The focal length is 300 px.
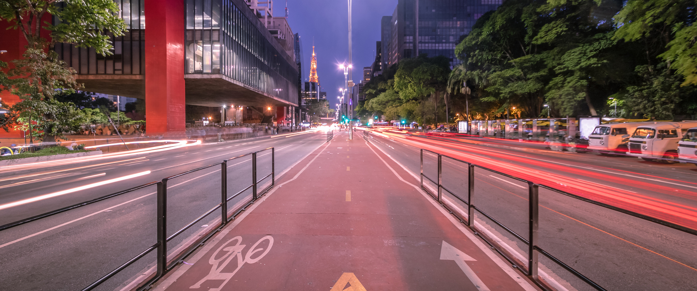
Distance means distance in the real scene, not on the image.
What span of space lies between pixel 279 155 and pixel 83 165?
34.0 ft

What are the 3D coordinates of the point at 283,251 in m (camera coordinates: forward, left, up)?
(4.58, 1.00, -1.62)

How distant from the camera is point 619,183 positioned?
10.2m

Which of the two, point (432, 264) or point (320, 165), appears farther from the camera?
point (320, 165)

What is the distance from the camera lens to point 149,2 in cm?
3209

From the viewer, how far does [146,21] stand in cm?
3203

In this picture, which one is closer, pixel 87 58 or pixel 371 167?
pixel 371 167

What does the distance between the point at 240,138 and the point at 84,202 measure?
1790 inches

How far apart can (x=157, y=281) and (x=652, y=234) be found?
812 centimetres

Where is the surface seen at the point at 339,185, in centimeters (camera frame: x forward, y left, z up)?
(965, 28, -128)

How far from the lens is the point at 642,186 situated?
9.74 metres

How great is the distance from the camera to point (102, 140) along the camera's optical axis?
28.3 meters

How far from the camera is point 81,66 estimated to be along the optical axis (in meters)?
36.0

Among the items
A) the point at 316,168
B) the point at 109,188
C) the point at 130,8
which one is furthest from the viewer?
the point at 130,8

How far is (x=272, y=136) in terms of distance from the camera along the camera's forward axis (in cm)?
5053

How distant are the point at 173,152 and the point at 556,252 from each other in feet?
83.4

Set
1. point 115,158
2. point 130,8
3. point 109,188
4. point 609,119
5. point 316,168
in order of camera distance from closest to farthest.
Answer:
1. point 109,188
2. point 316,168
3. point 115,158
4. point 609,119
5. point 130,8

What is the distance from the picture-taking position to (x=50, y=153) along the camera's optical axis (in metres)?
17.5

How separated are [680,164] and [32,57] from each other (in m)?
36.8

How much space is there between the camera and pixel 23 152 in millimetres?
17625

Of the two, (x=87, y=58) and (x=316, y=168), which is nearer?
(x=316, y=168)

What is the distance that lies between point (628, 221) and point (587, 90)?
110 feet

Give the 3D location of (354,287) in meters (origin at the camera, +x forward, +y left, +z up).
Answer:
(3.59, -0.07, -1.70)
